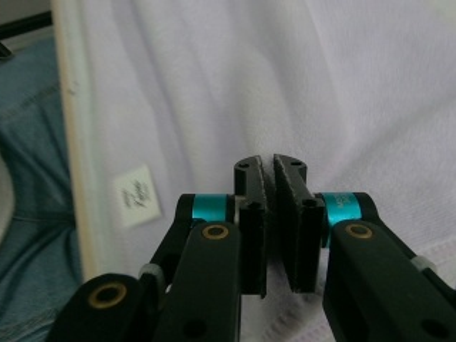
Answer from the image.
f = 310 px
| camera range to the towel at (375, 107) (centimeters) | 17 |
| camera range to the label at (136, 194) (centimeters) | 16 |
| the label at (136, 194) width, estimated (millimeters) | 20 |
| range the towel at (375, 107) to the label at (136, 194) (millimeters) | 136 |
